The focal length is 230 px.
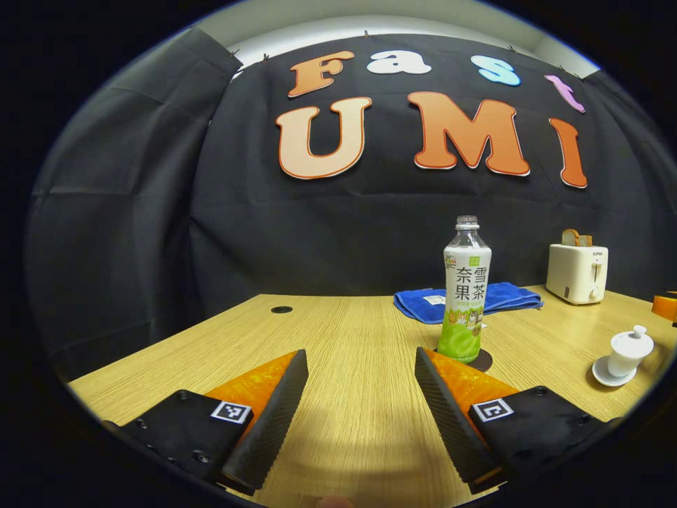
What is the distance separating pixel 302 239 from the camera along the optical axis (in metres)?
0.630

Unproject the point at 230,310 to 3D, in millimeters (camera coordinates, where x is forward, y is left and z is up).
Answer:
(522, 283, -161)

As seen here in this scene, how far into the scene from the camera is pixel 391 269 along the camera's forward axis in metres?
0.595

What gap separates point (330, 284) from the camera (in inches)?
24.93

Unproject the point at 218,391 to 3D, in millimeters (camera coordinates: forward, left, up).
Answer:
(84, 64, -79)

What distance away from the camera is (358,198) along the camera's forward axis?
0.581 metres

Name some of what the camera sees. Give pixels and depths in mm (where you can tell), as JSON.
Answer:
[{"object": "dark round coaster", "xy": [480, 360], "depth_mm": 224}, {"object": "white teacup", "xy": [628, 348]}, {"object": "water bottle", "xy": [467, 290]}]

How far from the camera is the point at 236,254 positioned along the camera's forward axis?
2.194 feet

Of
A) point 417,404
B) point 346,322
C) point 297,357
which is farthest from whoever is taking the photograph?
point 346,322

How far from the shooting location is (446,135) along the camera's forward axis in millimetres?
507

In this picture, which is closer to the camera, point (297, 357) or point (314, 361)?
point (297, 357)

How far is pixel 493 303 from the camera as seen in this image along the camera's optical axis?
40.0 cm

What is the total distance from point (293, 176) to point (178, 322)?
65.0 cm

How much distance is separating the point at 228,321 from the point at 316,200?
16.38 inches

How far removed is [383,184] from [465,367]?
1.786 feet

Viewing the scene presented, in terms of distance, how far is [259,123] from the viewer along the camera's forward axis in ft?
2.065

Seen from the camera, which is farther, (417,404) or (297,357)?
(417,404)

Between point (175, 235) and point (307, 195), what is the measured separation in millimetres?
470
